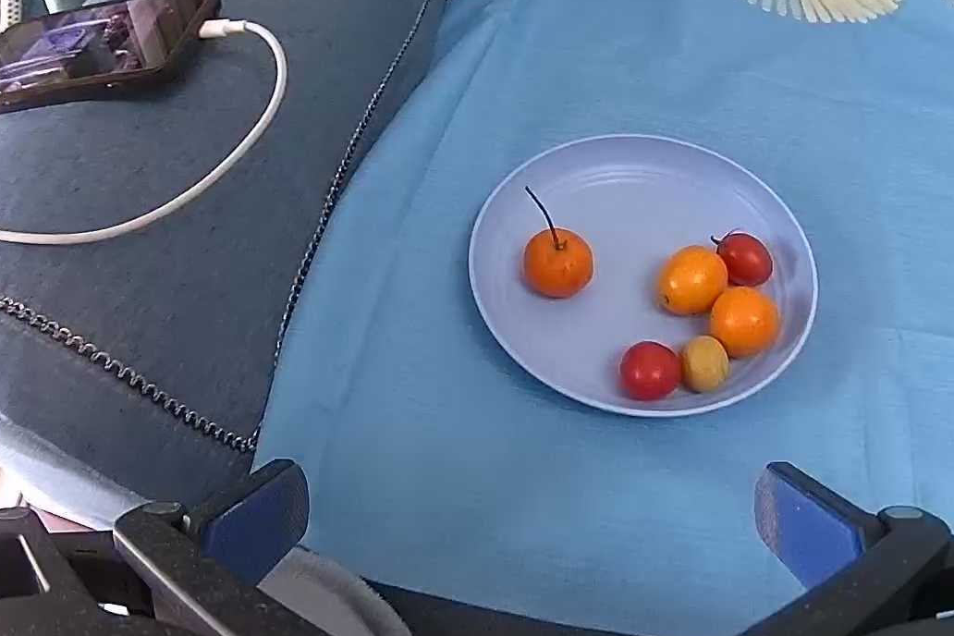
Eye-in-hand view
Of the phone and the plate, the one nearer the lens is the phone.
Measured from the camera, the blue cloth is 45.2 centimeters away.
The real width of the plate is roughly 19.2 centimeters.
